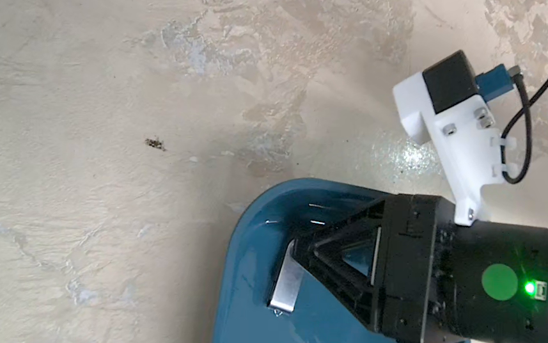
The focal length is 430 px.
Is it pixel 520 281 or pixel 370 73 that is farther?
pixel 370 73

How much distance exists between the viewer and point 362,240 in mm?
228

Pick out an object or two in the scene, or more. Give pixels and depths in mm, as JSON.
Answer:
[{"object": "small silver usb flash drive", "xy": [283, 282], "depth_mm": 285}]

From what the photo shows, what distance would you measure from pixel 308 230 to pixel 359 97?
0.12m

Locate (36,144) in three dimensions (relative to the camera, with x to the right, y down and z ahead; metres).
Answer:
(-0.135, -0.014, 0.272)

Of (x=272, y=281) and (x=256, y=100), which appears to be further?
(x=256, y=100)

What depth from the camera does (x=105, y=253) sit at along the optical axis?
27.1cm

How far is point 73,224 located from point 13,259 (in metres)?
0.03

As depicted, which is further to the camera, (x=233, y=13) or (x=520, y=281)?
(x=233, y=13)

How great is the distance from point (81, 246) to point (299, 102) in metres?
0.17

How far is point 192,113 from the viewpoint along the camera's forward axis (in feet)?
0.99

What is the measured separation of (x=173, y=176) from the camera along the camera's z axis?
0.29m

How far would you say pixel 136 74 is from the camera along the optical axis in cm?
29.6

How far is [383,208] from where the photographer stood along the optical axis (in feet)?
0.72

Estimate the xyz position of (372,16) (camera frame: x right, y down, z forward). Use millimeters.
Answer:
(86, -123, 362)

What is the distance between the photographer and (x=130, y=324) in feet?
0.87

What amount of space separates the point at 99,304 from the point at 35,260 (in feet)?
0.13

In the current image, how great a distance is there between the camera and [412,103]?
237 millimetres
